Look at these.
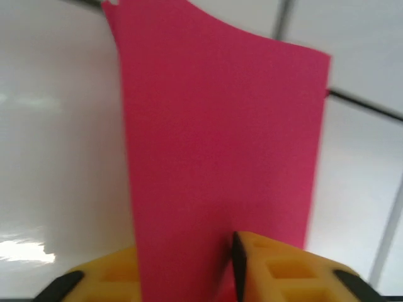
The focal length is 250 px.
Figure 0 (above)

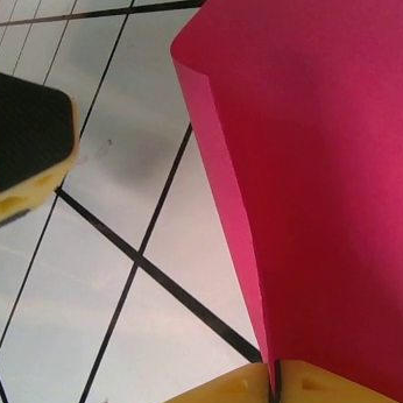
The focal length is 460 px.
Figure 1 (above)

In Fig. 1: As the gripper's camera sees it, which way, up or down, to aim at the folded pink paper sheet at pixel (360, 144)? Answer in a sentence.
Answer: In the wrist camera image, pointing straight at the folded pink paper sheet at pixel (360, 144) requires the gripper to move up.
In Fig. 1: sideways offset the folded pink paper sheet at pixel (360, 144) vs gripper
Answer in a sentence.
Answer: Compared with the fingertips, the folded pink paper sheet at pixel (360, 144) sits off to the side by 1.9 cm to the right.
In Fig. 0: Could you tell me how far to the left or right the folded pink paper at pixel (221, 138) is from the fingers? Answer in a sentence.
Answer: To line the gripper up with the folded pink paper at pixel (221, 138), it needs to move 0.5 cm to the right.
